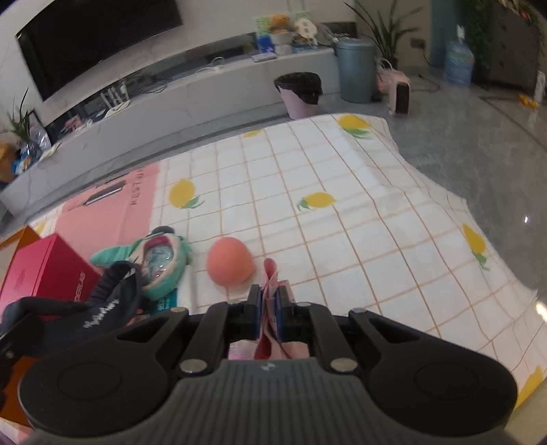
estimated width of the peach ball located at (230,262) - 46 mm.
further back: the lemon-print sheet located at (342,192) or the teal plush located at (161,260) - The lemon-print sheet.
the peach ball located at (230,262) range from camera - 243 mm.
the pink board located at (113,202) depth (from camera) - 410 mm.
